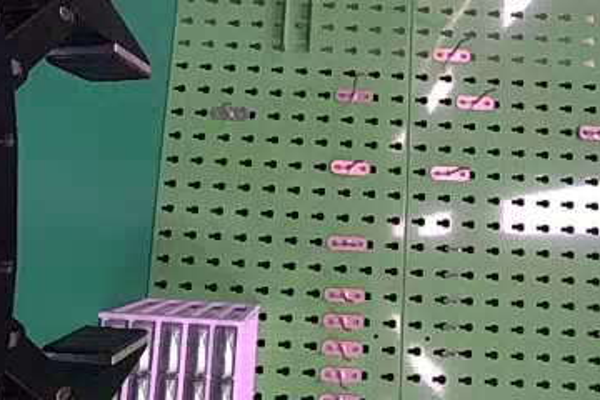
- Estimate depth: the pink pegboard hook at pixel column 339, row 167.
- Its depth is about 71.6 cm.
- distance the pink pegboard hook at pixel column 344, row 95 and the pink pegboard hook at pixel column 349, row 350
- Around 50.1 cm.
